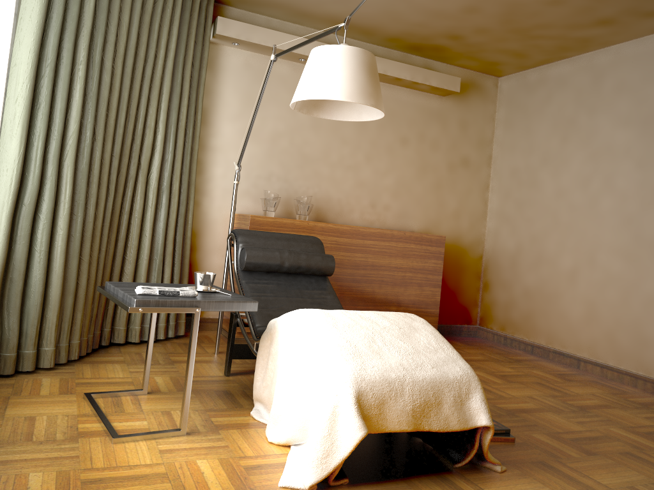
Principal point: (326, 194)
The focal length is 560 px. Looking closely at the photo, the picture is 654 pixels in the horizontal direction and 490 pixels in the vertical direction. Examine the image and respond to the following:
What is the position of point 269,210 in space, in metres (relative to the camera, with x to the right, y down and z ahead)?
(-0.42, 0.12, 4.11)

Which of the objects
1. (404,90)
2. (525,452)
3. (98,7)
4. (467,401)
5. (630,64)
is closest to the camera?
(467,401)

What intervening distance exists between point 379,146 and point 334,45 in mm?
2402

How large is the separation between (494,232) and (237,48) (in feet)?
9.32

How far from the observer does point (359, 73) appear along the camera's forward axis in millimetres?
2500

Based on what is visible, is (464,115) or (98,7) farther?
(464,115)

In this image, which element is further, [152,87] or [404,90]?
[404,90]

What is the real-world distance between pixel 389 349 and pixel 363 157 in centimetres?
282

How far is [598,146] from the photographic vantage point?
433cm

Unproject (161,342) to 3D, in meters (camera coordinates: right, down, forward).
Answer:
(-1.08, 0.97, 3.69)

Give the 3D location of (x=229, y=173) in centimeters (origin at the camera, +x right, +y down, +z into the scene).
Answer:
(-75, -16, 432)

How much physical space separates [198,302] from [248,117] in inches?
93.8

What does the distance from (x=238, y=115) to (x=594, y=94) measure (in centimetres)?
278

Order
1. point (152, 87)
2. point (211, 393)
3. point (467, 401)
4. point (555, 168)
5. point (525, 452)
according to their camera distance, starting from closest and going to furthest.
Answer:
point (467, 401), point (525, 452), point (211, 393), point (152, 87), point (555, 168)

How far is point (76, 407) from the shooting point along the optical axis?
2.37m

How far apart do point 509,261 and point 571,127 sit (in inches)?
50.6

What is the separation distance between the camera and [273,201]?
410 cm

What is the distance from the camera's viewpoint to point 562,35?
4.22 metres

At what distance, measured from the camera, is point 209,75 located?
14.0 feet

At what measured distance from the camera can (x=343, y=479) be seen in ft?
6.22

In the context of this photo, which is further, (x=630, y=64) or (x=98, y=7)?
(x=630, y=64)

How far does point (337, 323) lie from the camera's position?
7.32 feet

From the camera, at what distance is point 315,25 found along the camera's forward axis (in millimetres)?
4550
